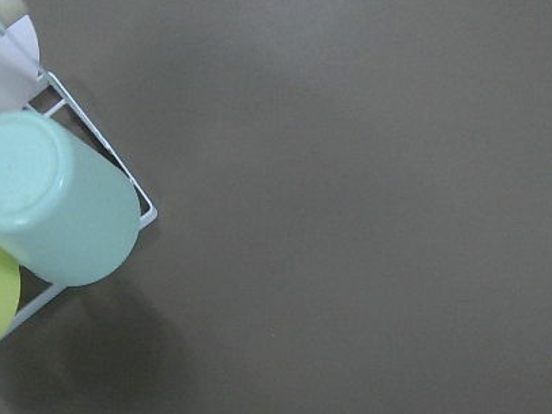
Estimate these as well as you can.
Measured from the camera, the spot at pixel (65, 105) is four hundred fifty-seven millimetres away.
Measured from the camera, the spot at pixel (26, 79) is three hundred sixty-one millimetres away.
Measured from the camera, the spot at pixel (73, 376) is four hundred eight millimetres away.
Measured from the camera, the spot at pixel (224, 226) is four hundred thirty-one millimetres away.
Measured from the camera, the spot at pixel (384, 95) is four hundred fifty millimetres away.
Measured from the camera, the spot at pixel (353, 211) is four hundred twenty-nine millimetres away.
From where the picture was taken, the spot at pixel (452, 255) is about four hundred seventeen millimetres away.
